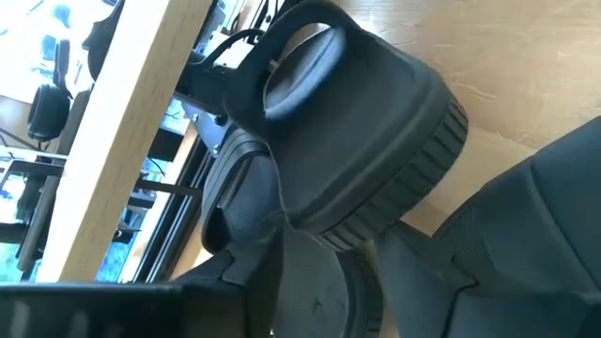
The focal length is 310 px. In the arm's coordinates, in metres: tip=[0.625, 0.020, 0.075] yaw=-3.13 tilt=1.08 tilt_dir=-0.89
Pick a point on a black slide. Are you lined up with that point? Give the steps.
Black slide: at (362, 163)
Where the gripper would land, going straight down: (429, 246)
Offset right in the picture ≈ 0.026 m (measured parallel to the ground, though from here the point appears left of the landing spot)
Offset up in the picture ≈ 0.012 m
Picture right, in the arm's axes = (cos(yaw), sin(yaw)) = (cos(-3.13), sin(-3.13)) = (-1.000, -0.012)
Picture up, in the arm's axes = (-sin(yaw), cos(yaw)) = (0.012, -1.000)
Move = offset right × picture right + offset up × picture up = 0.026 × (-1.000, -0.012) + 0.012 × (0.012, -1.000) = (-0.026, -0.012) m
Target = tip + move = (0.625, 0.020) + (-0.026, -0.012) = (0.599, 0.008) m
Length of the move = √((-0.026)² + (-0.012)²) = 0.029 m
Lined up (within 0.02 m)? 0.029 ≥ 0.02, so no
